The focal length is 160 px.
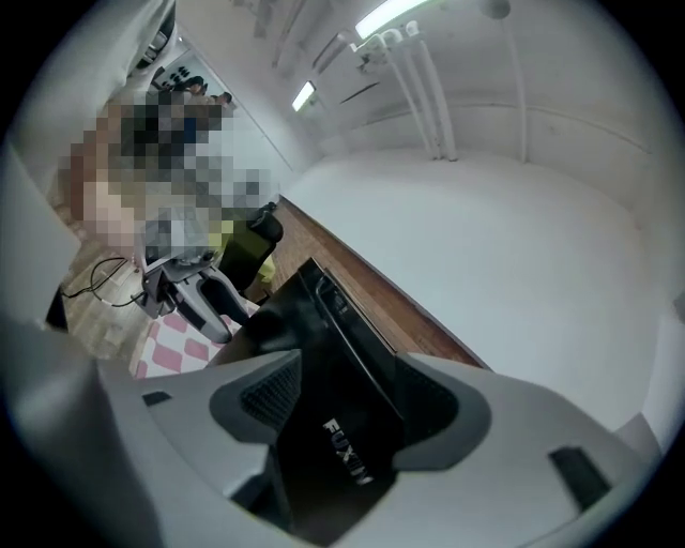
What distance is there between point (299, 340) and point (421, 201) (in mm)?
1344

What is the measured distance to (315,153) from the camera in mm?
4159

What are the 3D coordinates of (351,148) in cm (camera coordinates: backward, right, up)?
(-293.6, 11.0, 265.0)

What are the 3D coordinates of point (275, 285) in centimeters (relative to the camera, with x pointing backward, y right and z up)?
(-176.3, -81.2, -14.2)

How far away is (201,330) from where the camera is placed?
0.517 feet

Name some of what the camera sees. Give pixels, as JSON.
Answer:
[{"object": "white logo", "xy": [348, 453]}]

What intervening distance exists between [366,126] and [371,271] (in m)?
2.637

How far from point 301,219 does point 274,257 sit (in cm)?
75.7

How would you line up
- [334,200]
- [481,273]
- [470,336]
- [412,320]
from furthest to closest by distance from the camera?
[334,200], [412,320], [481,273], [470,336]

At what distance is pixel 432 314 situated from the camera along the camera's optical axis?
0.687 m

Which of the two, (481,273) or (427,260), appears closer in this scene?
(481,273)

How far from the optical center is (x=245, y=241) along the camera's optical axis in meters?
1.044

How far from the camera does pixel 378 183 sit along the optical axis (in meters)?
1.645

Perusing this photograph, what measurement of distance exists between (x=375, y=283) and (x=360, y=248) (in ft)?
0.931

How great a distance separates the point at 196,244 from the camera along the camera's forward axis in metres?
0.174

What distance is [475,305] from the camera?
603mm

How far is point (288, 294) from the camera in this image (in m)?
0.159

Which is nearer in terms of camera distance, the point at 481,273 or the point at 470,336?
the point at 470,336
